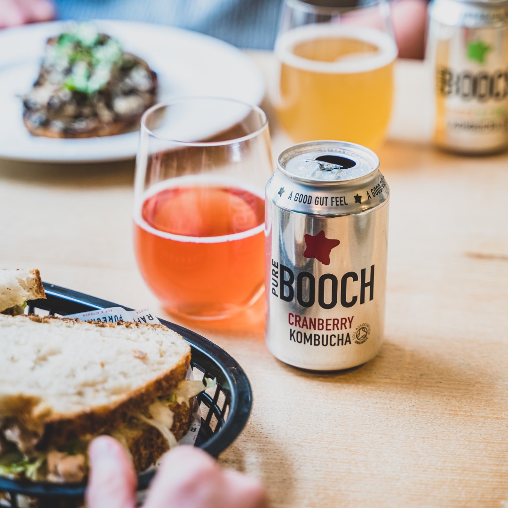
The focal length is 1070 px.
### Give an estimate of the distance between the can lid at x=328, y=161 and the food on plate at x=88, y=87.
Options: 39.7cm | 79.7cm
39.7cm

### Give me the width of the stemless wine glass at x=202, y=203, please.
Options: 4.8cm | 7.5cm
7.5cm

### How much does the stemless wine glass at x=202, y=203 measure along its longest side?
Options: 45.7cm | 13.0cm | 24.4cm
13.0cm

